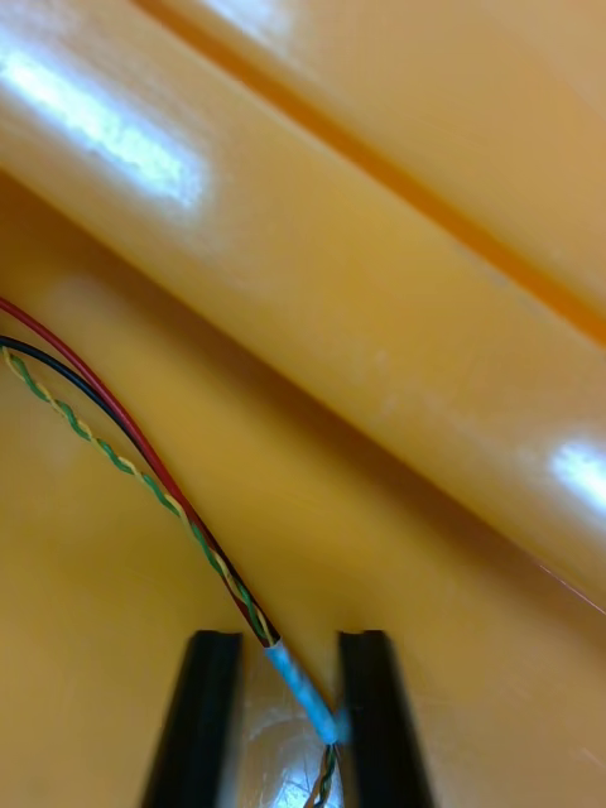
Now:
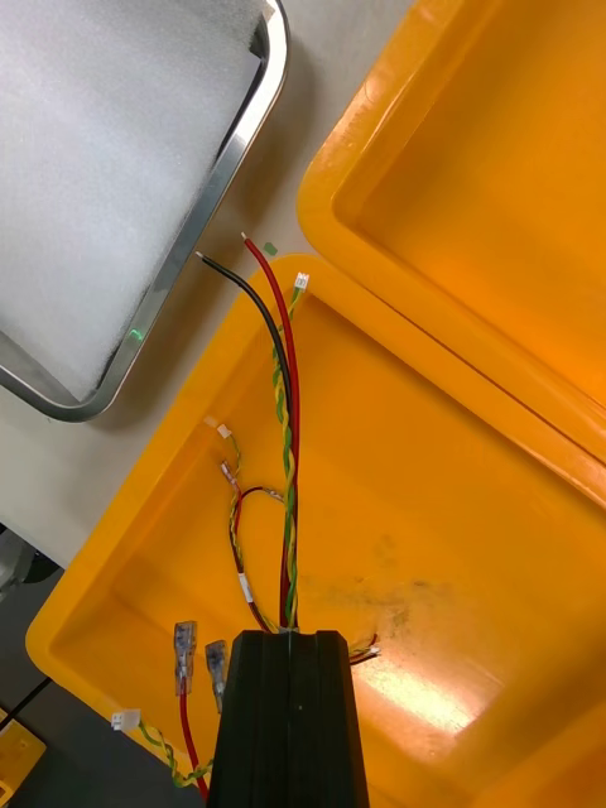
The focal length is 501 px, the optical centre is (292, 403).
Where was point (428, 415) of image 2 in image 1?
[295, 504]
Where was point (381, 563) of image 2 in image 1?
out of view
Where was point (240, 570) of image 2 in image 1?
out of view
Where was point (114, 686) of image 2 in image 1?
out of view
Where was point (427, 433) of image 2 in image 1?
[294, 556]
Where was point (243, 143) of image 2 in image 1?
out of view
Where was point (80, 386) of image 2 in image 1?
out of view
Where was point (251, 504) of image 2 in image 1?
out of view
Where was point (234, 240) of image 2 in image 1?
out of view
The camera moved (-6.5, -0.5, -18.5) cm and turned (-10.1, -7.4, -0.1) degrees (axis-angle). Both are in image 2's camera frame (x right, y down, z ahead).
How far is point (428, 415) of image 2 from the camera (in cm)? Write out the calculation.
Same point in image 1: (295, 504)
Lens distortion: small
With the camera's turn undone = (295, 504) rotated by (10.1, 7.4, 0.1) degrees = (359, 415)
Disparity in x = 359 - 428 = -69 px
Pixels from centre = 359 - 292 = 67 px
Depth = (focal length * move right - pixels from centre * move ahead) / disparity = (501 * (-6.5) - 67 * (-18.5)) / (-69) = (-3256.5 - (-1239.5)) / (-69) = -2017 / (-69) = 29.2 cm
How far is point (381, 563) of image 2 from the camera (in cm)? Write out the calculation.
Same point in image 1: out of view, so can't triangulate
Estimated depth ≈ 31.6 cm
